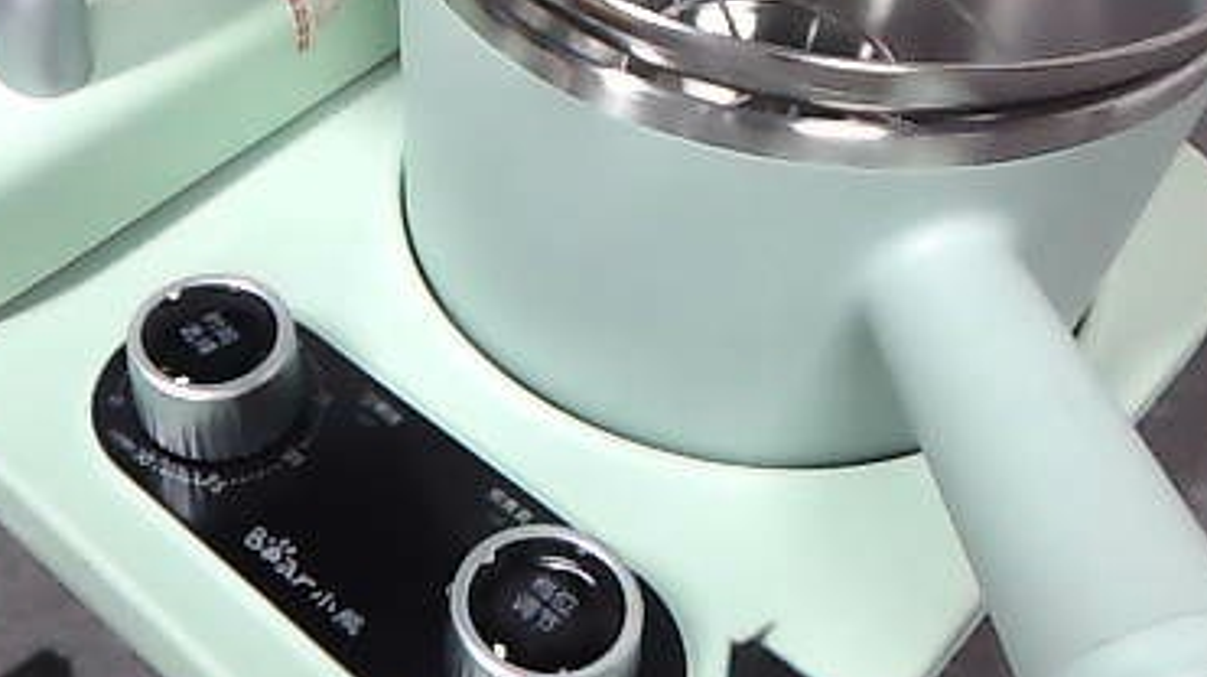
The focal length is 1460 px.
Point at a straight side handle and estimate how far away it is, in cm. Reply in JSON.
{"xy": [1055, 512], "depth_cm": 20.6}
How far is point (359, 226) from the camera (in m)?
0.334
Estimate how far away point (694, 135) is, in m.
0.233
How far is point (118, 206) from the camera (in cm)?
32.1
